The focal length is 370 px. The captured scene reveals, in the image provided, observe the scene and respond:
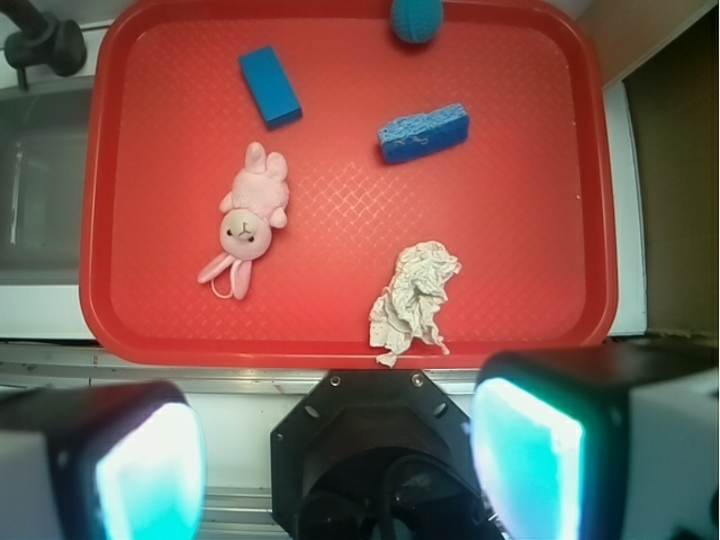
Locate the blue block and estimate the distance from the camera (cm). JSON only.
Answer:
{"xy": [271, 86], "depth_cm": 28.1}

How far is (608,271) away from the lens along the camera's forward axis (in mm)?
275

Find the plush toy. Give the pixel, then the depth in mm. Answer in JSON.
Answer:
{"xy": [250, 219], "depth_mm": 258}

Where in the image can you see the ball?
(416,17)

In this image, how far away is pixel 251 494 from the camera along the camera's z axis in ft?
0.910

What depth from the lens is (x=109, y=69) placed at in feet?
0.935

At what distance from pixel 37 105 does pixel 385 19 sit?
310 millimetres

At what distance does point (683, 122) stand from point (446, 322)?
241 mm

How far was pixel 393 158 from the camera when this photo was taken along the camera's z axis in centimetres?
28.5

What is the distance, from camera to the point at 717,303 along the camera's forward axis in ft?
0.779

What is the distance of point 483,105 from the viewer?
11.73 inches

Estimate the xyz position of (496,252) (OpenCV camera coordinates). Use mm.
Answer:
(122, -18, 290)

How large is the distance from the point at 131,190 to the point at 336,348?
0.206 m

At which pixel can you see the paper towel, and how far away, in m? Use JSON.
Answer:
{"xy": [415, 297], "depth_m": 0.264}

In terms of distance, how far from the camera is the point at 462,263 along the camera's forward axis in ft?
0.947

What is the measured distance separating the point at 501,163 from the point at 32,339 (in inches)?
16.05

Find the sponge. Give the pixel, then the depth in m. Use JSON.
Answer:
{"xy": [424, 134], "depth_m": 0.274}

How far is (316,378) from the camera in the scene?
0.283 metres

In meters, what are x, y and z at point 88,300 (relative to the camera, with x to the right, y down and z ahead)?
(-0.192, 0.019, 0.271)
